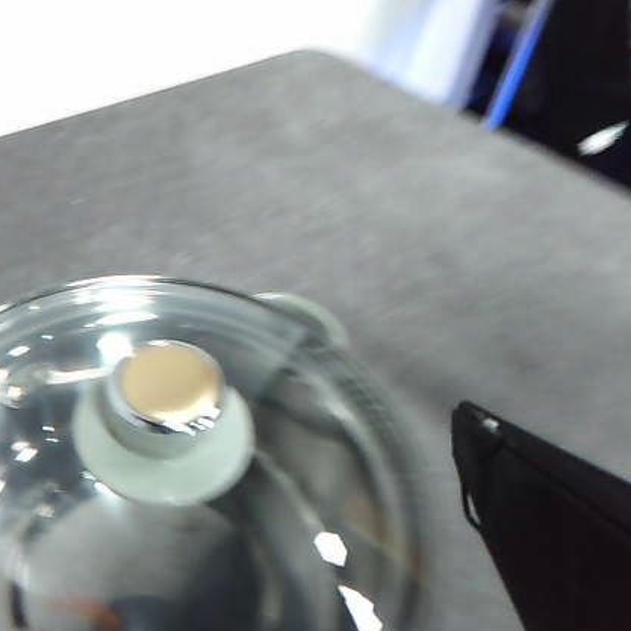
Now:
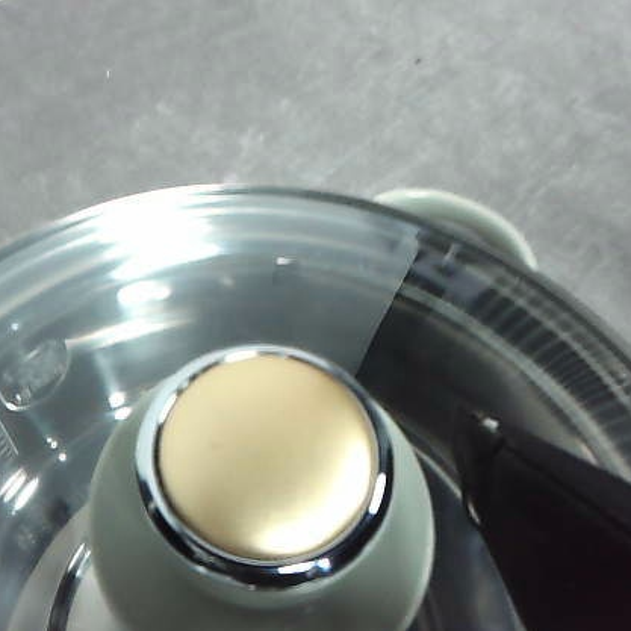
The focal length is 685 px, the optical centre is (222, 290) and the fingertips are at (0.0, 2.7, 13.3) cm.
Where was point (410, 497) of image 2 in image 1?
[236, 418]
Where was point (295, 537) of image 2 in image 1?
[180, 416]
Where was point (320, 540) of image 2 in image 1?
[190, 418]
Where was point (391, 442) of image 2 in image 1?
[229, 392]
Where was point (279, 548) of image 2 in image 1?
[172, 419]
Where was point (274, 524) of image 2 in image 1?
[171, 410]
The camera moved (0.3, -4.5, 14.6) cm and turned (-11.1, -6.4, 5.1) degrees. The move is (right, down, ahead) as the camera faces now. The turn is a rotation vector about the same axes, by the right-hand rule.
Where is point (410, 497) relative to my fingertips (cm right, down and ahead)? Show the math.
In image 1: (236, 418)
Lens distortion: small
With the camera's turn undone = (236, 418) rotated by (11.1, 6.4, -5.1) degrees = (318, 279)
Disparity in y = 279 - 497 = -218 px
Pixels from centre = 279 - 290 = -11 px
Depth = (focal length * move down - pixels from centre * move ahead) / disparity = (685 * (-4.5) - (-11) * 14.6) / (-218) = (-3082.5 - (-160.6)) / (-218) = -2921.9 / (-218) = 13.4 cm
Right of the camera = (x - centre x) * depth / focal length = (410 - 222) * 13.4 / 685 = 3.7 cm
Down from the camera = (y - centre y) * depth / focal length = (497 - 290) * 13.4 / 685 = 4.0 cm
Offset = (right, down, depth) - fingertips = (3.7, 4.0, 13.4) - (0.0, 2.7, 13.3) = (3.7, 1.3, 0.1) cm
Between the fingers? maybe
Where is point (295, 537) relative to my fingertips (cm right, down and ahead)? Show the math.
In image 1: (180, 416)
Lens distortion: small
With the camera's turn undone = (180, 416) rotated by (11.1, 6.4, -5.1) degrees = (262, 282)
Disparity in y = 282 - 537 = -255 px
Pixels from centre = 282 - 290 = -8 px
Depth = (focal length * move down - pixels from centre * move ahead) / disparity = (685 * (-4.5) - (-8) * 14.6) / (-255) = (-3082.5 - (-116.8)) / (-255) = -2965.7 / (-255) = 11.6 cm
Right of the camera = (x - centre x) * depth / focal length = (295 - 222) * 11.6 / 685 = 1.2 cm
Down from the camera = (y - centre y) * depth / focal length = (537 - 290) * 11.6 / 685 = 4.2 cm
Offset = (right, down, depth) - fingertips = (1.2, 4.2, 11.6) - (0.0, 2.7, 13.3) = (1.2, 1.5, -1.7) cm
Between the fingers? yes
